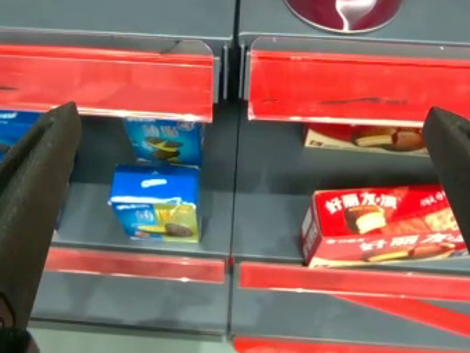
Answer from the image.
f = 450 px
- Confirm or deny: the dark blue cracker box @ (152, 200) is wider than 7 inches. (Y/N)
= N
